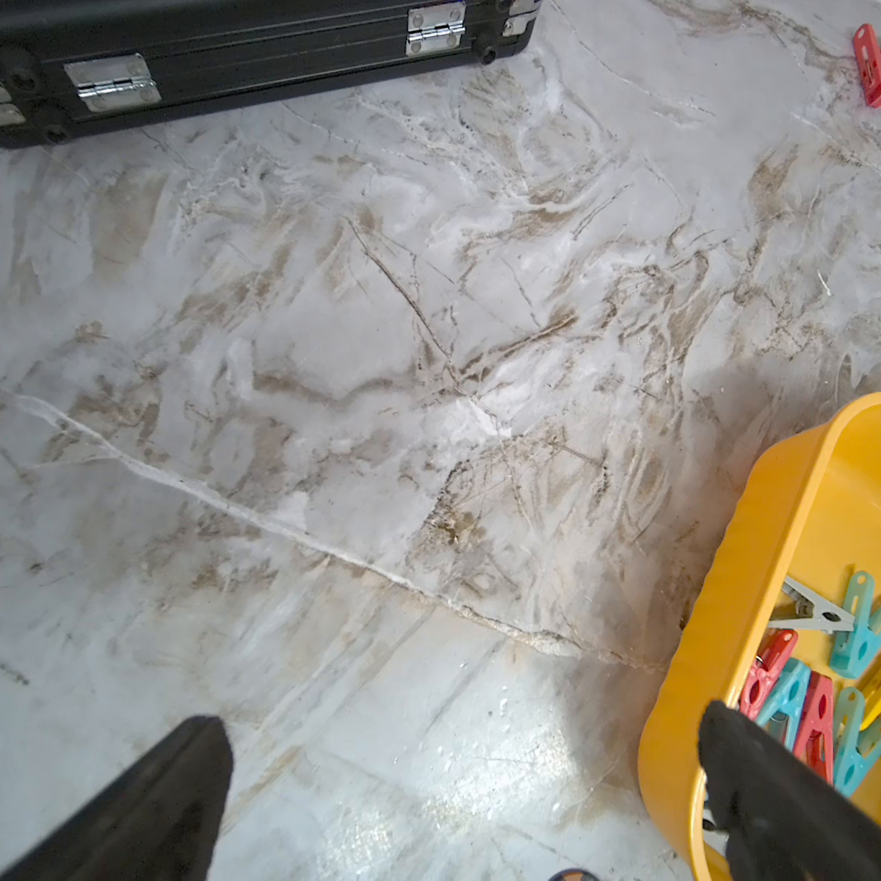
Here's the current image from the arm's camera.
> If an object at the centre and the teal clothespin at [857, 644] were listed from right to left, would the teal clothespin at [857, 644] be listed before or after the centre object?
Before.
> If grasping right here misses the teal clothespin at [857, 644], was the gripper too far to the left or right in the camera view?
Left.
